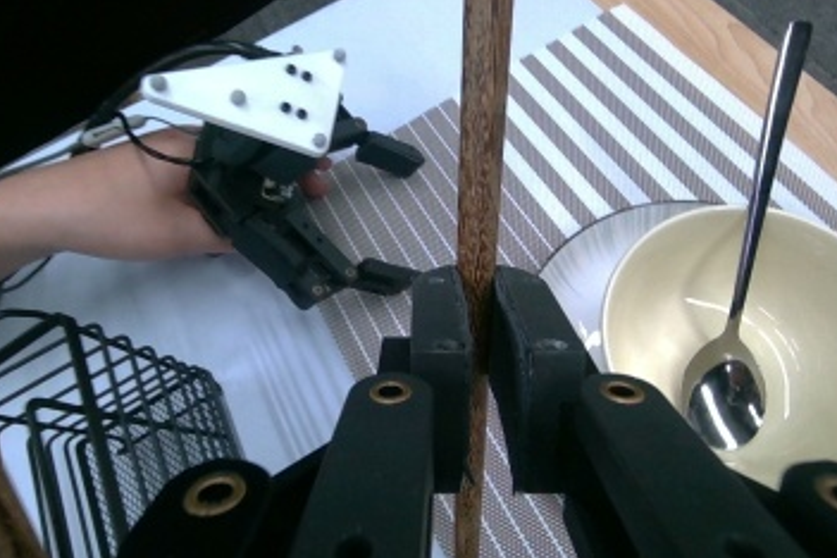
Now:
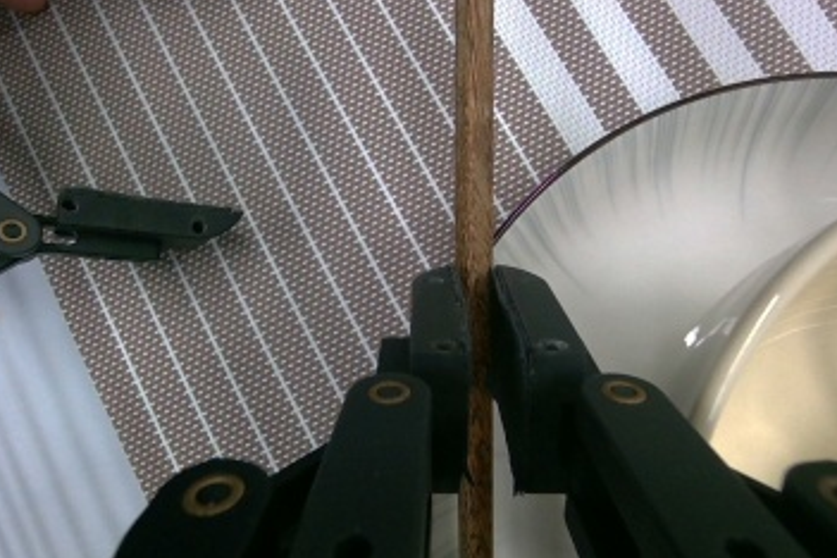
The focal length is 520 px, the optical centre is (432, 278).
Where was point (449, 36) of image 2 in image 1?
[510, 198]
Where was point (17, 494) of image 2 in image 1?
[306, 419]
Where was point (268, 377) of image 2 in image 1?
hidden
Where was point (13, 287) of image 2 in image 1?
[303, 319]
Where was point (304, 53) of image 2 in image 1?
[443, 209]
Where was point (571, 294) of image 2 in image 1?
[577, 300]
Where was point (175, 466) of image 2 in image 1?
hidden
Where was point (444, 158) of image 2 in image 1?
[512, 250]
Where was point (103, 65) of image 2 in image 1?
[348, 218]
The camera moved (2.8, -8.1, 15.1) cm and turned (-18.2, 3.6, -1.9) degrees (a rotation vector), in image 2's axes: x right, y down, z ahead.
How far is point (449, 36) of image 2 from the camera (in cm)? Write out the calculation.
In image 1: (510, 198)
Lens distortion: small
Corrected for the turn = (510, 198) rotated by (18.2, -3.6, 1.9) degrees = (489, 18)
Parallax in x = 489 - 449 = 40 px
Pixels from centre = 489 - 432 = 57 px
Depth = (focal length · move right - pixels from centre · move ahead) / parallax = (520 · 2.8 - 57 · 15.1) / 40 = (1456 - 860.7) / 40 = 595.3 / 40 = 14.9 cm
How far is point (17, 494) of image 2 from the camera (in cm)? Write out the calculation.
In image 1: (306, 419)
Lens distortion: small
Corrected for the turn = (306, 419) rotated by (18.2, -3.6, 1.9) degrees = (274, 247)
Parallax in x = 274 - 17 = 257 px
Pixels from centre = 274 - 432 = -158 px
Depth = (focal length · move right - pixels from centre · move ahead) / parallax = (520 · 2.8 - (-158) · 15.1) / 257 = (1456 - (-2385.8)) / 257 = 3841.8 / 257 = 14.9 cm
